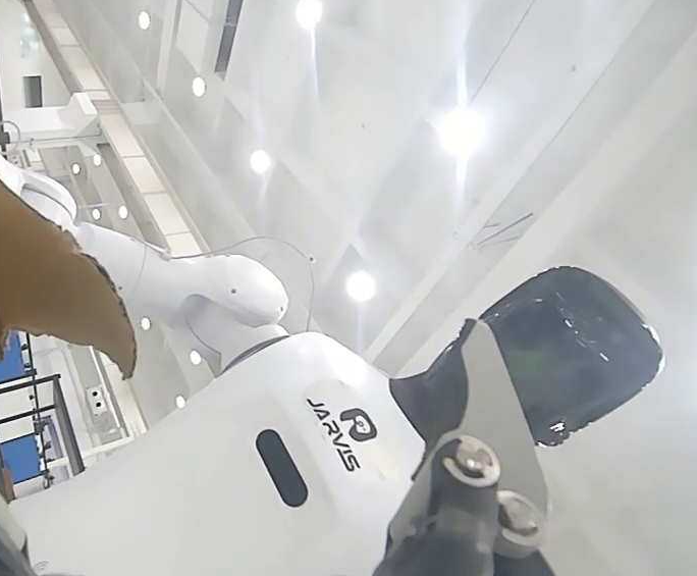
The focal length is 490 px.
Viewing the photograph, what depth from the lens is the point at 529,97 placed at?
4.15 metres

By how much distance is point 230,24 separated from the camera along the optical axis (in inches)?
219.33

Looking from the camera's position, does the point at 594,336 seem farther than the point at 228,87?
No

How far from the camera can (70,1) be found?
6.83 meters

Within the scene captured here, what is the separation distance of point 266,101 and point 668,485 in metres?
4.94

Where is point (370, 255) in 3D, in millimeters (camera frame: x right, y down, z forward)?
(214, -337, 5358)

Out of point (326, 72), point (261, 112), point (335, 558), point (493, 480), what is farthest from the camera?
point (261, 112)

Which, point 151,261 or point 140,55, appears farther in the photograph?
point 140,55

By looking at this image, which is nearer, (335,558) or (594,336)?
(335,558)

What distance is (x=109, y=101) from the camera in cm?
671.4

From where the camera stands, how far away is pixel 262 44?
17.777 feet

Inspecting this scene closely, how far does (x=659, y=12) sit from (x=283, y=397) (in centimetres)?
411.1

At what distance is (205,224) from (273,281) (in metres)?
6.03

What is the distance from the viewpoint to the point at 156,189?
21.049 ft

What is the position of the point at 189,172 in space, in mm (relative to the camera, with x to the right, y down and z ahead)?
(-2085, -1564, 6314)

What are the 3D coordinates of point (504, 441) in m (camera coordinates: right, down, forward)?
(0.028, 0.028, 0.099)

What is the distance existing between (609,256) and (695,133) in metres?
0.89

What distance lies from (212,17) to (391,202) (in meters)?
3.10

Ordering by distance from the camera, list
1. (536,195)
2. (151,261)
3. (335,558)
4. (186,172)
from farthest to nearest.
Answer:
(186,172)
(536,195)
(151,261)
(335,558)

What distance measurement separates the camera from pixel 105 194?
6.57 meters

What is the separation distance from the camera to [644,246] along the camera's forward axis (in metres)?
3.78

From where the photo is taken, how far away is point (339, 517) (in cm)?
40.0

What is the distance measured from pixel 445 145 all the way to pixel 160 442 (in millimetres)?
4481
